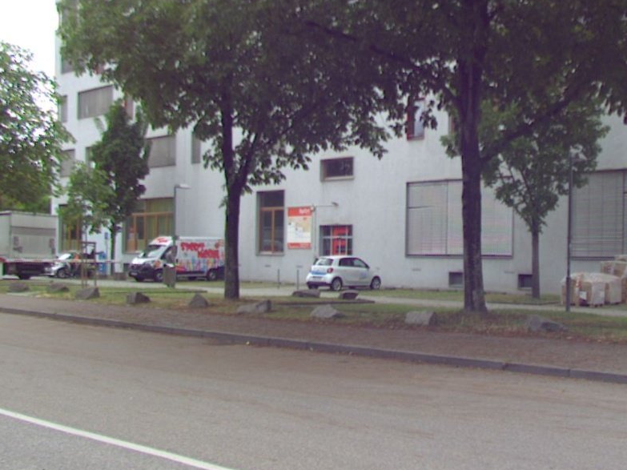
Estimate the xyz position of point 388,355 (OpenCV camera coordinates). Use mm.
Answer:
(1196, 1838, 12419)

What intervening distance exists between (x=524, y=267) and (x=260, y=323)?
17858 millimetres

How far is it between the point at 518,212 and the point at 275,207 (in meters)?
17.0

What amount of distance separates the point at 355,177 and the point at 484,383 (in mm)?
30130

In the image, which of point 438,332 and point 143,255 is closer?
point 438,332

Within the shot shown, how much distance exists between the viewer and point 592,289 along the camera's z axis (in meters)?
25.5

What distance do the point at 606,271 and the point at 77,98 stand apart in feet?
140

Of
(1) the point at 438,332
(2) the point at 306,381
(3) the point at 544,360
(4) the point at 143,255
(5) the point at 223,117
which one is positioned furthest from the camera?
(4) the point at 143,255

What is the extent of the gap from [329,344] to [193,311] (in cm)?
802

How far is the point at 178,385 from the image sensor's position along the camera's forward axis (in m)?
10.4

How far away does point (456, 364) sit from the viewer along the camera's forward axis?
11540 millimetres

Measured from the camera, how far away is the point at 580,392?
30.2ft

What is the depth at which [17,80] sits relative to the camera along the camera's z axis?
3342cm

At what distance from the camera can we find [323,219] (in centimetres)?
4124

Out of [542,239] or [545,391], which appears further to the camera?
[542,239]

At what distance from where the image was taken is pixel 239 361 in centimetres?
1271

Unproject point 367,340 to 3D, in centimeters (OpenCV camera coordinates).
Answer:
(99, 183, 1411)

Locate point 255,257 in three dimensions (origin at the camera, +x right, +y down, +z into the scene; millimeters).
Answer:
(-3111, 1224, 44799)

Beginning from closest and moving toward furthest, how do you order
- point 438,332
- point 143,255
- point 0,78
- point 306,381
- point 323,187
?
point 306,381 → point 438,332 → point 0,78 → point 323,187 → point 143,255

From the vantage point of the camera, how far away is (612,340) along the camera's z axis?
41.5 ft

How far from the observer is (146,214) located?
52.9 metres

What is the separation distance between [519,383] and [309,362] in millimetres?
3629

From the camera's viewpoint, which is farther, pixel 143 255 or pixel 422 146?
pixel 143 255
